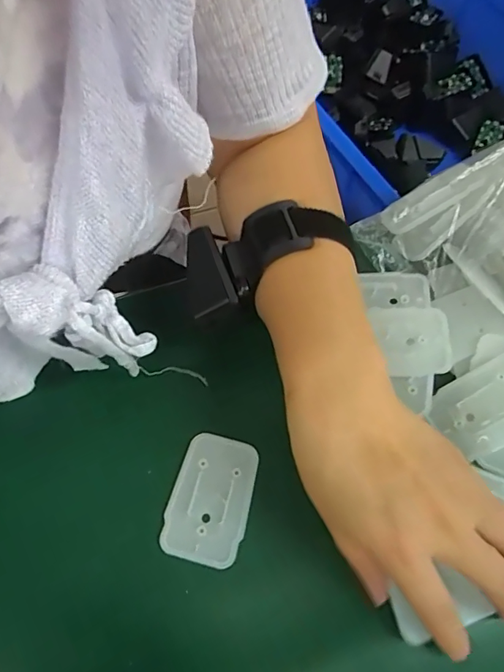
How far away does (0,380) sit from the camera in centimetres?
22.3

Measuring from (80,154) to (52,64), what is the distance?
3.0 centimetres

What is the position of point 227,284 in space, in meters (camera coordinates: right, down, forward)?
(-0.014, -0.029, 0.269)

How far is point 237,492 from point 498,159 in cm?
27.3

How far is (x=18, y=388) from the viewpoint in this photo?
236mm

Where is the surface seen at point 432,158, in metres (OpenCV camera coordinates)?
(0.248, -0.243, 0.651)

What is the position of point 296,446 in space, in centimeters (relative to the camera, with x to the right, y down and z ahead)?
(2.2, 5.4, 23.1)

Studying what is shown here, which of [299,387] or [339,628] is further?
[339,628]

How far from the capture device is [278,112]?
0.872 feet

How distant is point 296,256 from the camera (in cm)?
25.4

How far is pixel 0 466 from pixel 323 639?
0.214 metres

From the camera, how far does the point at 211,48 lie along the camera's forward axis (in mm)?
224

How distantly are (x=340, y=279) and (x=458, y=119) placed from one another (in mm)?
552

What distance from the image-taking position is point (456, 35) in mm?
690

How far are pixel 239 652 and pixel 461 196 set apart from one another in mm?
317

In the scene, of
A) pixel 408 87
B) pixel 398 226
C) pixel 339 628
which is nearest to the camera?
pixel 339 628

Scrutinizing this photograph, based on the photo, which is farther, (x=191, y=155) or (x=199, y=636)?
(x=199, y=636)

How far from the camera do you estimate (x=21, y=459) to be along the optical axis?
295 mm

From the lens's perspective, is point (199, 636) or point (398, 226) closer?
point (199, 636)

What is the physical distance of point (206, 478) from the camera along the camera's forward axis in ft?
0.924

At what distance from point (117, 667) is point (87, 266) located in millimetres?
228

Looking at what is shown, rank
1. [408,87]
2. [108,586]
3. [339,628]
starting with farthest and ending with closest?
[408,87], [108,586], [339,628]

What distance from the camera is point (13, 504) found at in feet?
0.939
